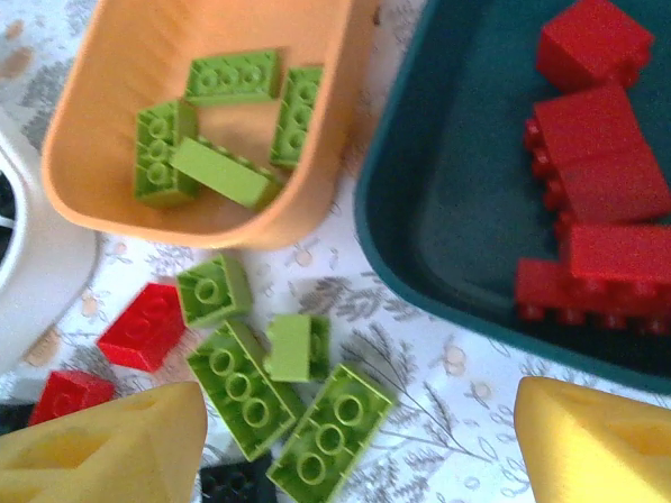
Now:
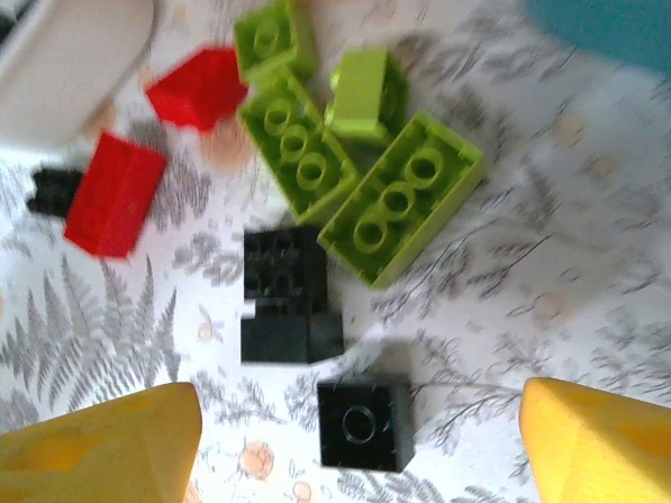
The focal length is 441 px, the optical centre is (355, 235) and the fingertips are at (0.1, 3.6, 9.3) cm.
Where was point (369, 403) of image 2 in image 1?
out of view
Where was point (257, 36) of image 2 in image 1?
[198, 291]
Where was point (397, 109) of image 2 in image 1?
[323, 349]
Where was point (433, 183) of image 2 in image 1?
[359, 422]
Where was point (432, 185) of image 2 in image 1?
[358, 423]
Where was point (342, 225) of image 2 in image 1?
[287, 461]
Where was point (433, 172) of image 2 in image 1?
[358, 412]
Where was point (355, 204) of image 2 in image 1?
[297, 444]
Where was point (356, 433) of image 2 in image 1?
out of view
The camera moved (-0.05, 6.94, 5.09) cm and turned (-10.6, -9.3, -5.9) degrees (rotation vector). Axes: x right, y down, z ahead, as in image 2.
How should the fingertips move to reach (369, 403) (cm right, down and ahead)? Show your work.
In image 1: out of view, so can't triangulate
Depth ≈ 16.1 cm
Right of the camera = (x - centre x) * depth / focal length = (369 - 355) * 16.1 / 441 = 0.5 cm
Down from the camera = (y - centre y) * depth / focal length = (403 - 235) * 16.1 / 441 = 6.1 cm
From the fingertips = (right, down, depth) - fingertips = (0.5, 6.1, 16.1) - (0.1, 3.6, 9.3) = (0.4, 2.5, 6.8) cm
Between the fingers? no
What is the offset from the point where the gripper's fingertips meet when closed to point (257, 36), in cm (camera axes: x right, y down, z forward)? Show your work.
In image 1: (198, 291)
Lens distortion: small
Without the rotation = (198, 291) rotated by (10.6, 9.3, 5.9) degrees = (275, 196)
Disparity in y = 196 - 36 = 160 px
Pixels from centre = 196 - 235 = -39 px
Depth = (focal length * move down - pixels from centre * move ahead) / disparity = (441 * 6.94 - (-39) * 5.09) / 160 = (3060.54 - (-198.51)) / 160 = 3259.05 / 160 = 20.4 cm
Right of the camera = (x - centre x) * depth / focal length = (257 - 355) * 20.4 / 441 = -4.5 cm
Down from the camera = (y - centre y) * depth / focal length = (36 - 235) * 20.4 / 441 = -9.2 cm
From the fingertips = (right, down, depth) - fingertips = (-4.5, -9.2, 20.4) - (0.1, 3.6, 9.3) = (-4.6, -12.8, 11.1) cm
Between the fingers? no
